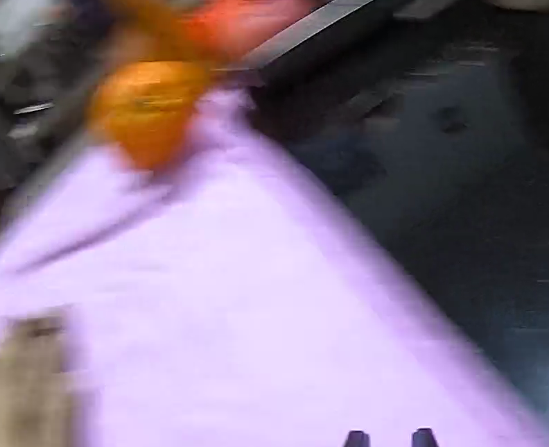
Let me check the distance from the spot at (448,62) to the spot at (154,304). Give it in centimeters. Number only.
24.8
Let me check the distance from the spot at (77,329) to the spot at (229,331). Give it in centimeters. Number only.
16.4
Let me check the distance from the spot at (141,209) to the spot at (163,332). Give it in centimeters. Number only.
14.8
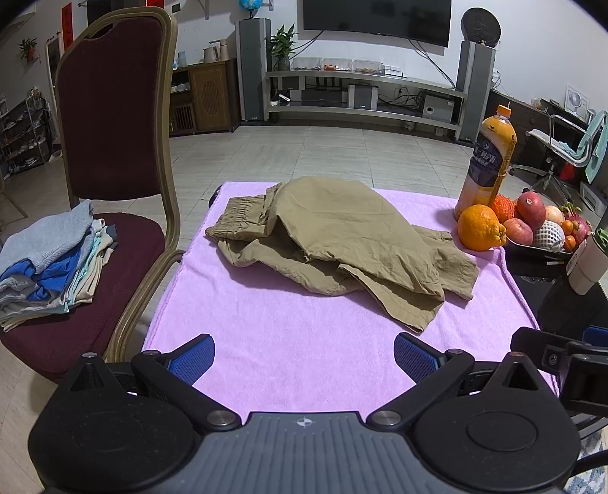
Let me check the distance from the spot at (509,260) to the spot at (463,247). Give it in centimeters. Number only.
12.4
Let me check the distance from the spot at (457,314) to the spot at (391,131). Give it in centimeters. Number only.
217.5
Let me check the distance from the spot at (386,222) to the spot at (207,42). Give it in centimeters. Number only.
248.5
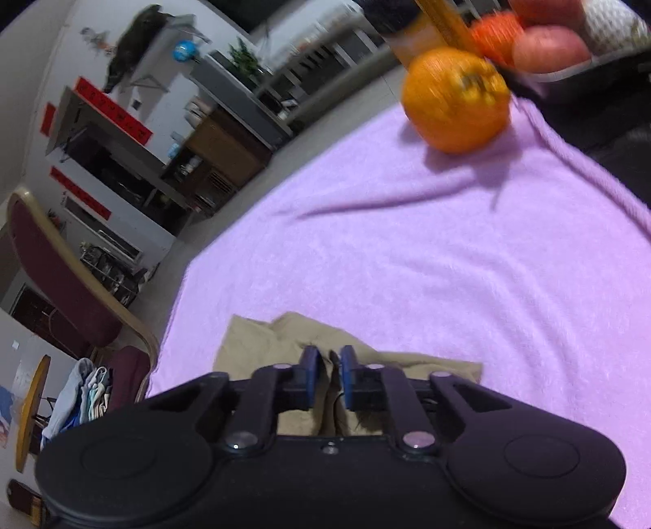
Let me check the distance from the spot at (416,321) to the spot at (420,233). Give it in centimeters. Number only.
7.4
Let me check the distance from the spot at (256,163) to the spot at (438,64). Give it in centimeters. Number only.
217.8
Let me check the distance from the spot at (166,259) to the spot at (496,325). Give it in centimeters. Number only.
359.1
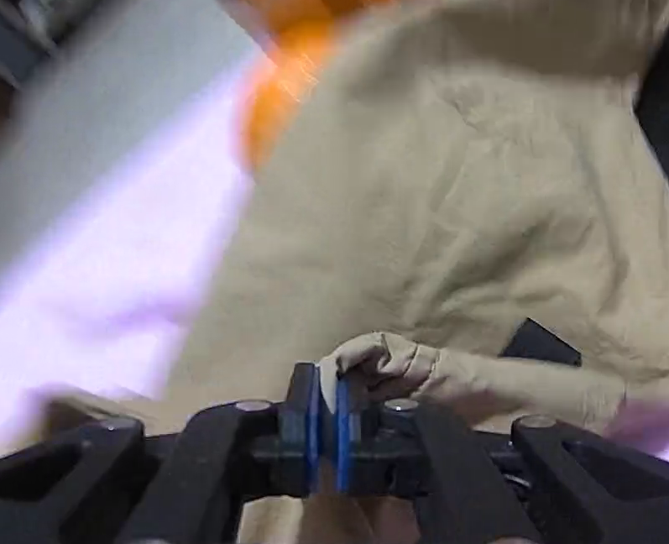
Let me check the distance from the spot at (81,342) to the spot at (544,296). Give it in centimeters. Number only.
27.9
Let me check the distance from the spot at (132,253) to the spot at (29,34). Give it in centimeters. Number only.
206.5
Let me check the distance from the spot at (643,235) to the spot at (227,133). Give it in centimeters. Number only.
25.4
